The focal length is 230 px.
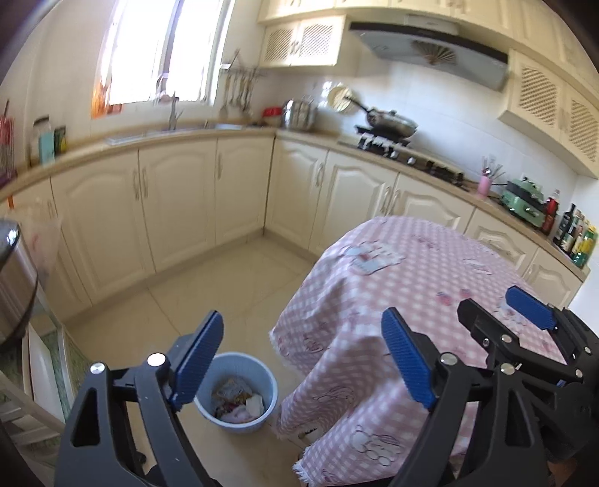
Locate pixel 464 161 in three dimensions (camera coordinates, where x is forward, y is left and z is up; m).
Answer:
(1.177, -1.093, 0.597)

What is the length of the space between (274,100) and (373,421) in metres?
2.284

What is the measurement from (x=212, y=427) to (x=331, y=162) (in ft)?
4.500

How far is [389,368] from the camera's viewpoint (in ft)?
0.764

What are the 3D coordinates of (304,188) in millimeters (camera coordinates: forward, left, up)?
(1386, -17, 378)

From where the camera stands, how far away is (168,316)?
3.238 ft

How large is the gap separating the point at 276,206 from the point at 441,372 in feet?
5.179

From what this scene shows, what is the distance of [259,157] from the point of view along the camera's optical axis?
4.446 ft

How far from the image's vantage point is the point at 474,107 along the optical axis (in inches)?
38.54

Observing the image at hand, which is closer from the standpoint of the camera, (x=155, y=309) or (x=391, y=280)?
(x=391, y=280)

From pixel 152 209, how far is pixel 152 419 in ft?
3.763

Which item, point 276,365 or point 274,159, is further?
point 274,159

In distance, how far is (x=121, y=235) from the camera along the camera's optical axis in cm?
84.3

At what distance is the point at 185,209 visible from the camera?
1.106 meters

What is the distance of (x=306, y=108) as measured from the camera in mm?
1512

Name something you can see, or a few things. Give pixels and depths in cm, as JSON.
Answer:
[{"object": "blue bin", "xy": [271, 386], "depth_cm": 60.0}]

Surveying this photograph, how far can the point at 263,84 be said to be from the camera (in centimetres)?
163.8
